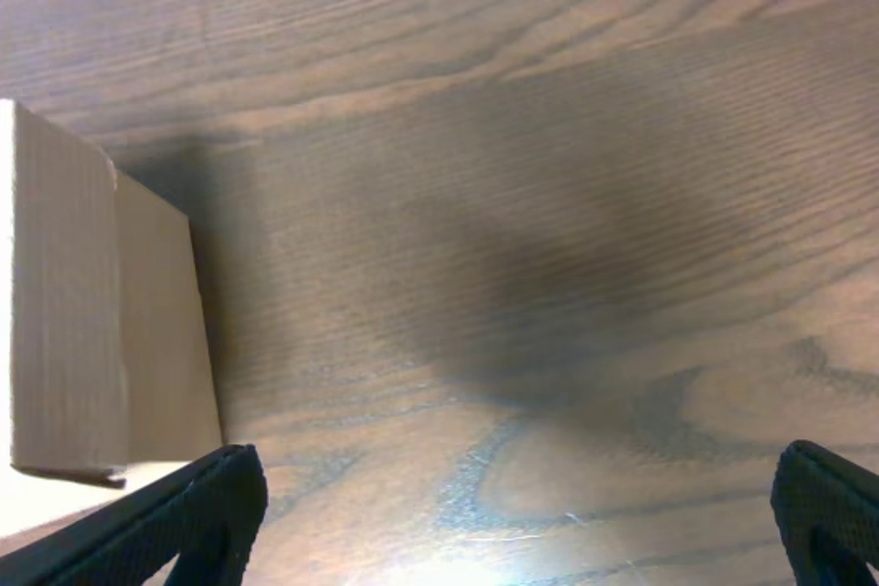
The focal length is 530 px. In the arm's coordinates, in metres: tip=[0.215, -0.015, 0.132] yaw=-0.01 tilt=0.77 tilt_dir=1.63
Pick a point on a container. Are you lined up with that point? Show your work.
Container: at (95, 310)
Going straight down, the gripper lands at: (535, 482)
Offset right in the image ≈ -0.162 m
Offset up in the image ≈ 0.058 m
Image right, in the arm's axes = (cos(yaw), sin(yaw)) = (cos(-0.01), sin(-0.01)) = (1.000, -0.010)
Image up, in the arm's axes = (-sin(yaw), cos(yaw)) = (0.010, 1.000)
Move = offset right * image right + offset up * image up = -0.162 * (1.000, -0.010) + 0.058 * (0.010, 1.000) = (-0.161, 0.060) m
Target = tip + move = (0.215, -0.015) + (-0.161, 0.060) = (0.054, 0.045) m
Distance to move = sqrt((-0.161)^2 + 0.060^2) = 0.172 m
Lined up (within 0.02 m)? 0.172 >= 0.02, so no
